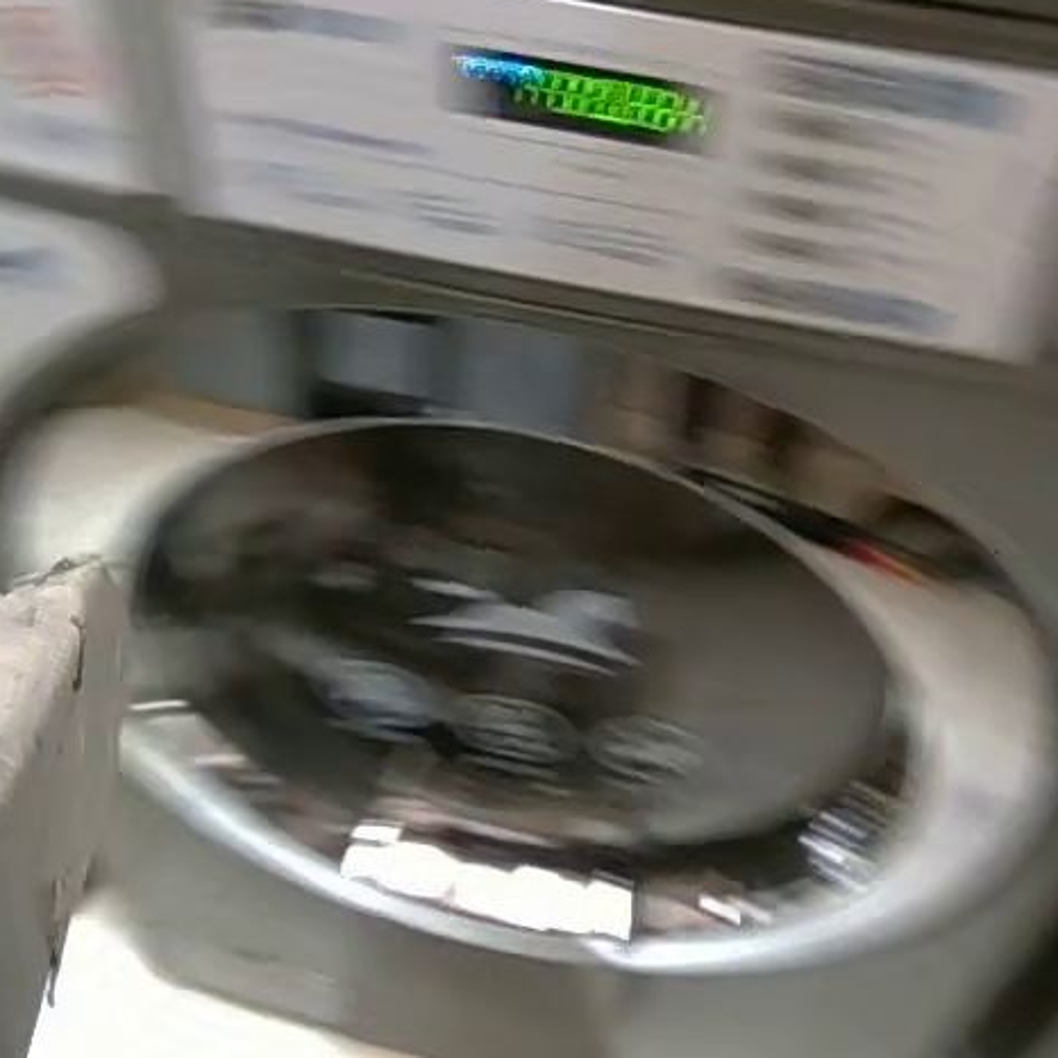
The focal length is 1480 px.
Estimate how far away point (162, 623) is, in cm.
73.7
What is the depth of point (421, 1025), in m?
1.134
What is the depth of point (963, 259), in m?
0.451
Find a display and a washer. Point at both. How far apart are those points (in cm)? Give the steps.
Display: pixel (605, 103), depth ~ 42.8 cm
Washer: pixel (997, 296), depth ~ 46.1 cm
Gap across the image ~ 13.3 cm
Depth gap = 46.1 - 42.8 = 3.3 cm
Distance = sqrt(gap across the image**2 + depth gap**2) = sqrt(13.3**2 + 3.3**2) = 13.7 cm
